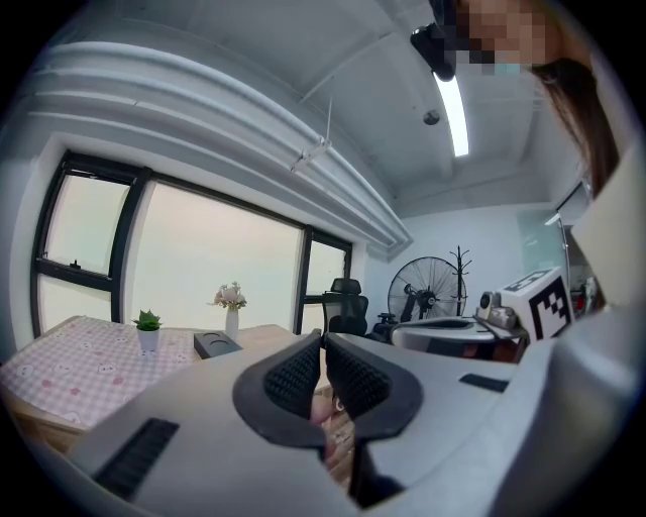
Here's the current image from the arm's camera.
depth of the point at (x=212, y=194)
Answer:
That's 1.104 m.
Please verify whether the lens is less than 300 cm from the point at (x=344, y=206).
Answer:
Yes
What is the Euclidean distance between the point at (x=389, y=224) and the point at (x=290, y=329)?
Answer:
Somewhere around 1.973 m.
